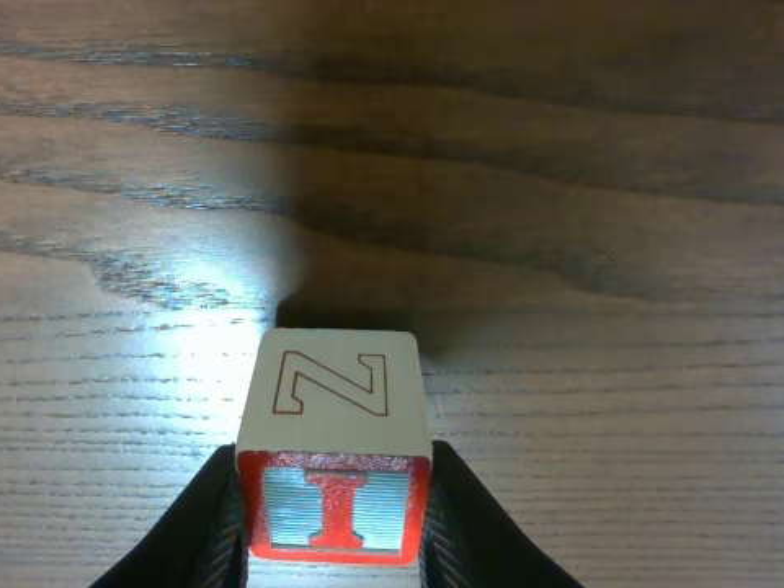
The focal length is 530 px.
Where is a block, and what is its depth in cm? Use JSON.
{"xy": [335, 438], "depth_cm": 7.9}
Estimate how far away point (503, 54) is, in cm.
8.8
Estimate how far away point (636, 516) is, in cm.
12.5
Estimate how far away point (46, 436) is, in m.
0.124
